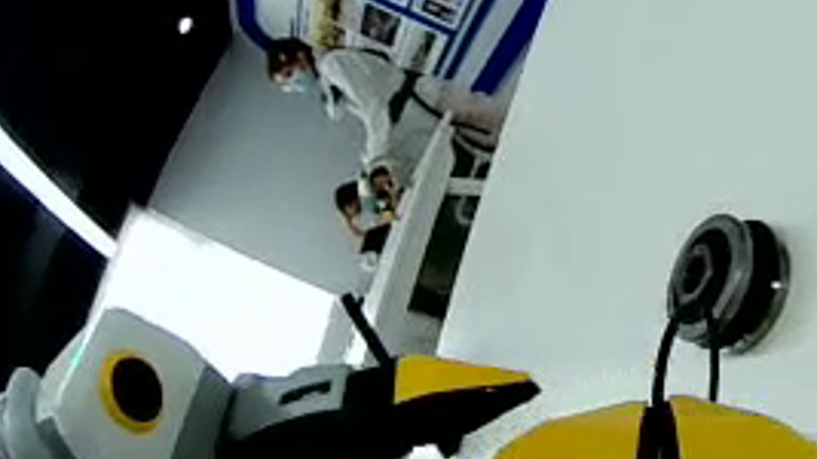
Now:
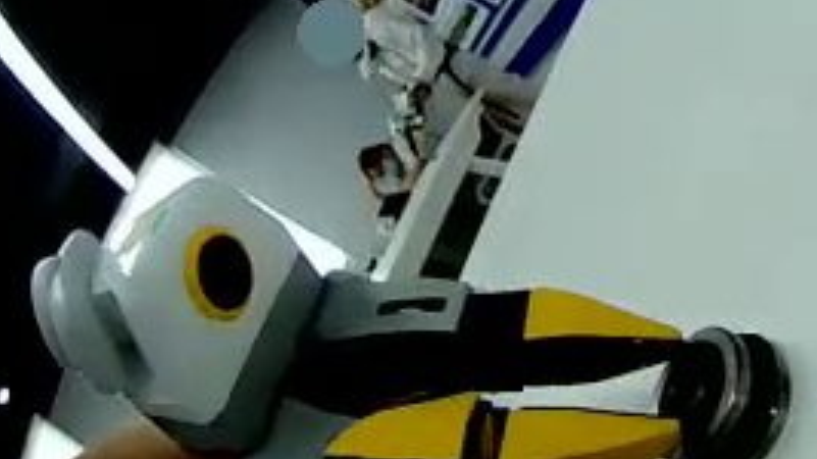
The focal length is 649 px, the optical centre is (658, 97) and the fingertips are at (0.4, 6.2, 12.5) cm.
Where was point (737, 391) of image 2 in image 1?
[742, 268]
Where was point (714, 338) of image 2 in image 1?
[719, 225]
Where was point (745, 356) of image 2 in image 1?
[748, 238]
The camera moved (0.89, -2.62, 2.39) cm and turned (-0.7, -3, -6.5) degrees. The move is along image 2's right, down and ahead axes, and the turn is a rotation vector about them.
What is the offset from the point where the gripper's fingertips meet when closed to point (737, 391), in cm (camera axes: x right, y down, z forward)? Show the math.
Same point in image 1: (742, 268)
Lens distortion: too large to triangulate
Depth: about 15.4 cm
Right of the camera: about 2.0 cm
Down from the camera: about 7.6 cm
Offset = (right, down, depth) - fingertips = (2.0, 7.6, 15.4) - (0.4, 6.2, 12.5) = (1.6, 1.4, 2.9) cm
If I closed now, would that point be between the fingertips? no
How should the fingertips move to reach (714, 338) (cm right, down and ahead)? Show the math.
Same point in image 1: (719, 225)
Lens distortion: too large to triangulate
Depth: about 17.2 cm
Right of the camera: about 1.6 cm
Down from the camera: about 6.7 cm
Offset = (right, down, depth) - fingertips = (1.6, 6.7, 17.2) - (0.4, 6.2, 12.5) = (1.2, 0.5, 4.7) cm
If I closed now, would that point be between the fingertips? no
